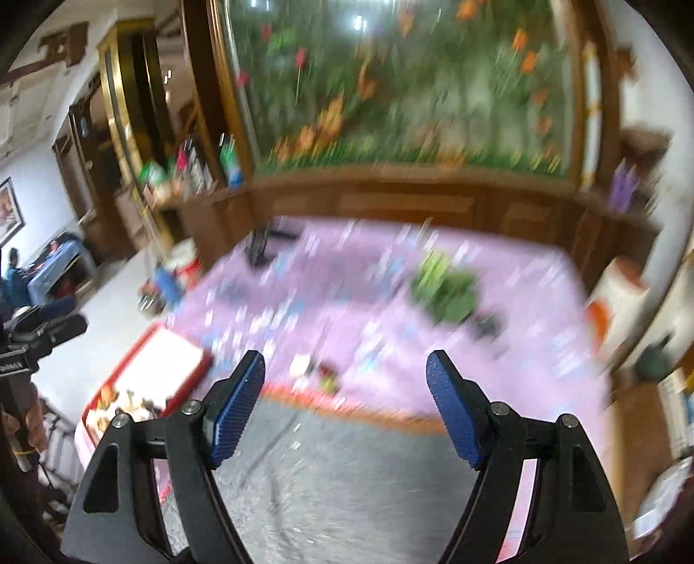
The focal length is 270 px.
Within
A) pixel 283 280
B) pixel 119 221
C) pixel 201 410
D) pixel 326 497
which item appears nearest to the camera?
pixel 201 410

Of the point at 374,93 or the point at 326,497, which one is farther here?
the point at 374,93

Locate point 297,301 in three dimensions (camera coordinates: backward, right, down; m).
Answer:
(-0.497, -0.087, 0.028)

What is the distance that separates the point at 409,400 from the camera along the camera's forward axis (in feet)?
1.007

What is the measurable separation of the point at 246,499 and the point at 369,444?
6.52 inches

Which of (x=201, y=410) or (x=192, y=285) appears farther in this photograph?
(x=192, y=285)

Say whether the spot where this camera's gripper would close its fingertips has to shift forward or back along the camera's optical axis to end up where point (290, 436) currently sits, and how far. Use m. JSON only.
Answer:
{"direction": "forward", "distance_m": 0.160}

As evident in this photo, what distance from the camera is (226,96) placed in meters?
1.090

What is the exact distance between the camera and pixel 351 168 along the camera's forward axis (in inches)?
48.27

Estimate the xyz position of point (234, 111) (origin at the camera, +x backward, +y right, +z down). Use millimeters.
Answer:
(-1145, -601, -961)

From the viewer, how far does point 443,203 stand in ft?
3.783

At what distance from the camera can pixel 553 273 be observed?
1.410 ft

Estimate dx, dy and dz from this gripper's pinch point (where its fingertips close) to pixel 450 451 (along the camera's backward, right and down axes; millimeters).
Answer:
(-115, 120, 151)

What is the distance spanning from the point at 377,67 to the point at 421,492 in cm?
137.4

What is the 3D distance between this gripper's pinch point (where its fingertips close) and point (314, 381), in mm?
251

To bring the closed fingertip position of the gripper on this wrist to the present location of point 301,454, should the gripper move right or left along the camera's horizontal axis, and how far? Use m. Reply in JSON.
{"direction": "left", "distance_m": 0.052}

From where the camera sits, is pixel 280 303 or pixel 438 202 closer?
pixel 280 303

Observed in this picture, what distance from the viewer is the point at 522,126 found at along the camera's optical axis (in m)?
0.856

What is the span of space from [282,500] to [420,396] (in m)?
0.213

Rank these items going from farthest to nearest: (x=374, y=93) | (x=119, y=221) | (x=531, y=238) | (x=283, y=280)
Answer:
(x=119, y=221) → (x=531, y=238) → (x=374, y=93) → (x=283, y=280)

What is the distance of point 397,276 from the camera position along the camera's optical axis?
20.23 inches

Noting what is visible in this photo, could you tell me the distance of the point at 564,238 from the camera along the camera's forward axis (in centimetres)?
100.6

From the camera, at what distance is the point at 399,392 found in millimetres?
320

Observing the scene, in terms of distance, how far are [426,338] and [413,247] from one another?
0.842ft

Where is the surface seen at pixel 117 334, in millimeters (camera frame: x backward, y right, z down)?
(-1617, -1909, 401)

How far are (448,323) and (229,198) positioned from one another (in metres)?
1.445

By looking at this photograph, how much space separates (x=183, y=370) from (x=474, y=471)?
46.4cm
